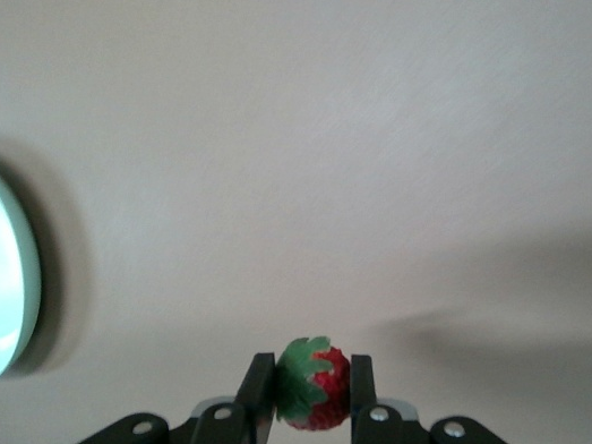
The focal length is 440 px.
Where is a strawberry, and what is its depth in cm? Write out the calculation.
Location: (314, 383)
Edge pixels: (311, 338), (311, 430)
Size in pixels = 430 − 338 = 92 px
True size ≈ 3.0 cm
Distance = focal length × true size / size in pixels = 440 × 3.0 / 92 = 14.3 cm
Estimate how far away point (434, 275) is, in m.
0.224
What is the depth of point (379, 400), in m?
0.131
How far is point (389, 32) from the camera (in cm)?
21.9
